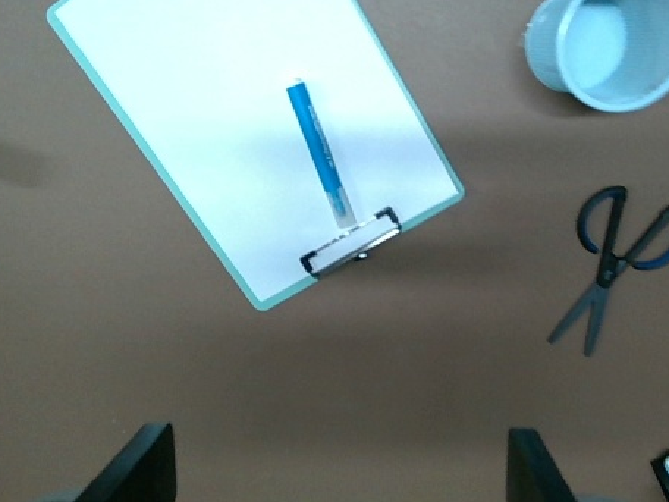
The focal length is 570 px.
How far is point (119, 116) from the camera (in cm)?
48.2
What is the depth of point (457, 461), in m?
0.582
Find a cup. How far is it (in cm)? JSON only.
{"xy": [609, 41], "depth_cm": 45.3}
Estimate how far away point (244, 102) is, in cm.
47.7
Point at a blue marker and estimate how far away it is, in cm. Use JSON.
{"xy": [316, 141], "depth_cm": 47.4}
